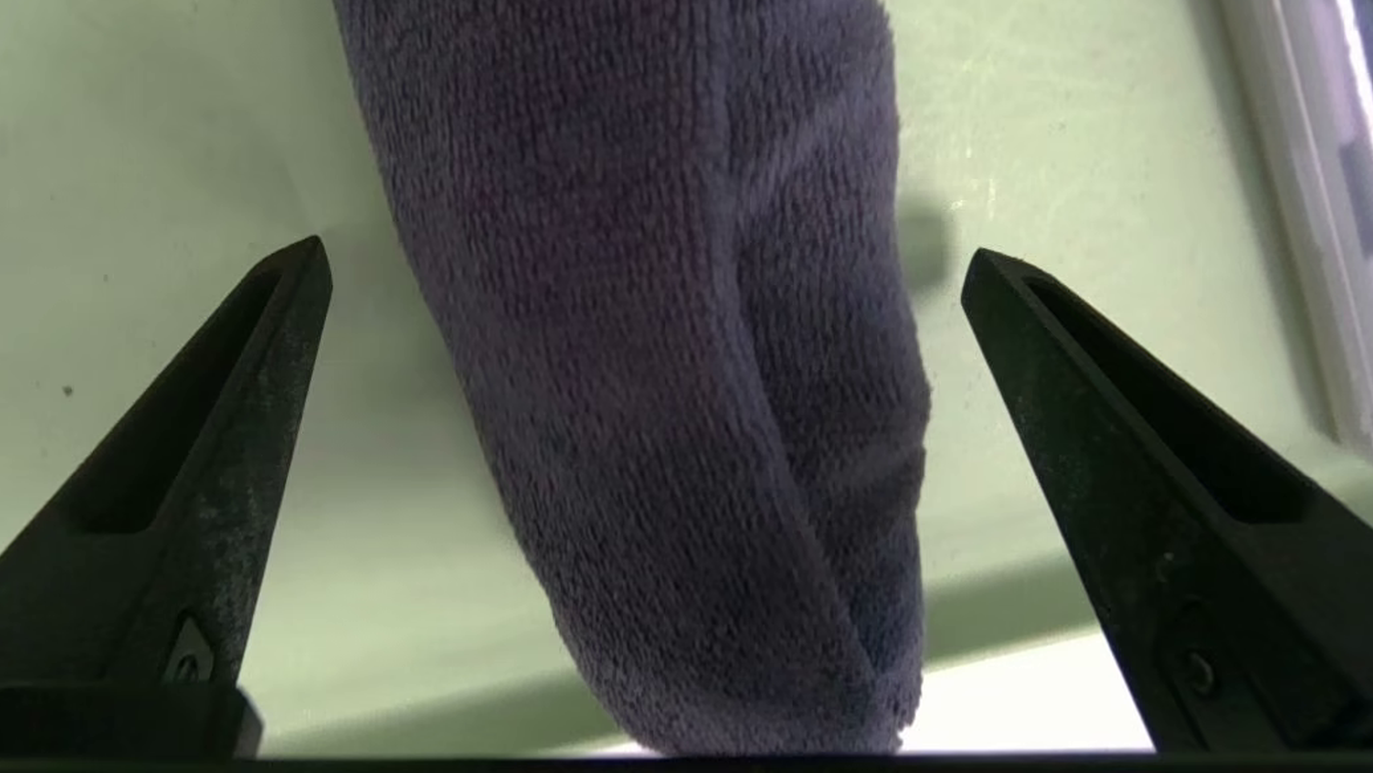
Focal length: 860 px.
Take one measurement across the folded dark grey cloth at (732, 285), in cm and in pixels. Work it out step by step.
Real size ~ 5.4 cm
Opposite edges: (434, 315), (899, 269)
Size in the image = sqrt((899 - 434)**2 + (315 - 269)**2) = 467 px
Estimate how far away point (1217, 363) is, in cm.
14.1
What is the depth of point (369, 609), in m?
0.154
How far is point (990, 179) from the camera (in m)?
0.129
